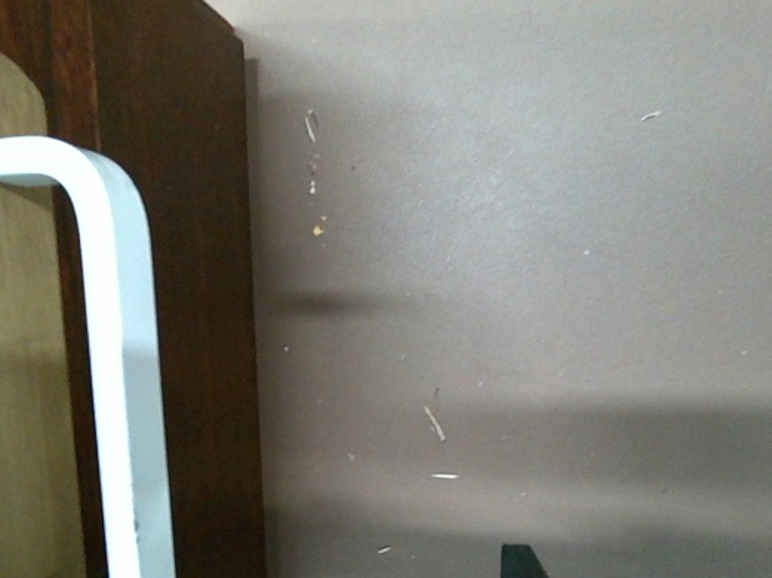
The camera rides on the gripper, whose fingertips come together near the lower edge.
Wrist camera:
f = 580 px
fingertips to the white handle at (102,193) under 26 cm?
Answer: Yes
